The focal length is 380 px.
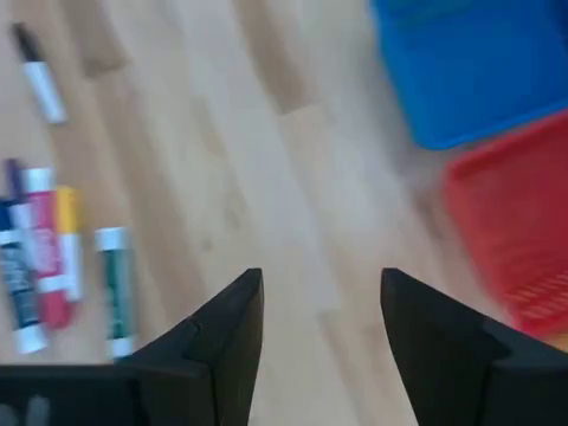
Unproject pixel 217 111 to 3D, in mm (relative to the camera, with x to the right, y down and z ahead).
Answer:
(-52, -79, 299)

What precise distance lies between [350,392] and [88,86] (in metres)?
0.311

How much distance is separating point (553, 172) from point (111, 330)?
0.341m

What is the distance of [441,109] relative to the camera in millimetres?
286

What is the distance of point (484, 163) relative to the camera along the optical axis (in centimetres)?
26.6

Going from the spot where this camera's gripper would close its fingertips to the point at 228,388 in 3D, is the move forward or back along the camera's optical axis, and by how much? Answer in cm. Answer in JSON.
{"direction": "back", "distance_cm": 4.1}

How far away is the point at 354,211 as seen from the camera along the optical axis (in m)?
0.287

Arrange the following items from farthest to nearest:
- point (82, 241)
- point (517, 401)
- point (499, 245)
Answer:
1. point (82, 241)
2. point (499, 245)
3. point (517, 401)

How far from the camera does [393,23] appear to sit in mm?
276

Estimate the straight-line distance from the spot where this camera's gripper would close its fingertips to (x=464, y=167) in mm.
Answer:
173

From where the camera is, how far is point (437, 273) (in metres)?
0.279

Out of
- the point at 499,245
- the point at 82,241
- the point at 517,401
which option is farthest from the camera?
the point at 82,241

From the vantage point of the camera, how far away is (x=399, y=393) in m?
0.274

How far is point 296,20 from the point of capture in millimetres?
300

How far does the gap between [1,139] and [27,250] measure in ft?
0.314

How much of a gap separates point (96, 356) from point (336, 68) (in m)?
0.287

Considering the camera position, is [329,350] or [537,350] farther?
[329,350]

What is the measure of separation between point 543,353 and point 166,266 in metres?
0.267

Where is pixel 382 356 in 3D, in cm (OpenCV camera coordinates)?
(7.2, 10.4, 27.7)

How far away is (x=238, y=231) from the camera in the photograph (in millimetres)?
291

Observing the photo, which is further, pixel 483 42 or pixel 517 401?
pixel 483 42

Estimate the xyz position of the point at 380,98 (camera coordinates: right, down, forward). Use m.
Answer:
(0.073, -0.087, 0.292)

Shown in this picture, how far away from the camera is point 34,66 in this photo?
0.301 metres

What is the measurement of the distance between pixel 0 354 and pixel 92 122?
19.3cm

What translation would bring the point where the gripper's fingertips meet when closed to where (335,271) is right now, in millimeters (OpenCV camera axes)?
(27, 24, 175)

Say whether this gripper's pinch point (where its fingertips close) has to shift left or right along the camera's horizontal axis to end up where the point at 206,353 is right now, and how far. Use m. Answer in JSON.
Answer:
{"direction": "left", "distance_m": 0.023}

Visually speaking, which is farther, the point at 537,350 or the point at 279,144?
the point at 279,144
